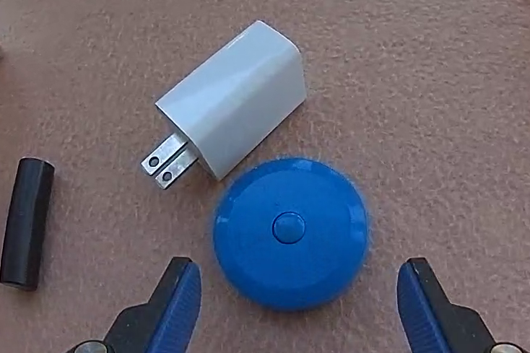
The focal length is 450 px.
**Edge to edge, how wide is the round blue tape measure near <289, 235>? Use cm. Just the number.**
4.8

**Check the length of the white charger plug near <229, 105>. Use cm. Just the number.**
6.3

